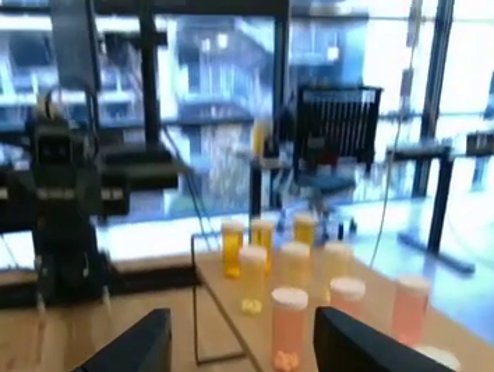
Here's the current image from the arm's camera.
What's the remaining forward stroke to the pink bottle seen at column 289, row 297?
Something like 19.7 cm.
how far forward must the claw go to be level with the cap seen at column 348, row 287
Roughly 21.2 cm ahead of the tips.
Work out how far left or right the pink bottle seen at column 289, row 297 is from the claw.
My estimate is 4.8 cm to the right.
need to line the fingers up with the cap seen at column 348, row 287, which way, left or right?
From what I can see, right.
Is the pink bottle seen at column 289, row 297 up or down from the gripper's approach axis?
Go down.
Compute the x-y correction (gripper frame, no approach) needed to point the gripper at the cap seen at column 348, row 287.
It's 9.4 cm to the right and 9.1 cm down.
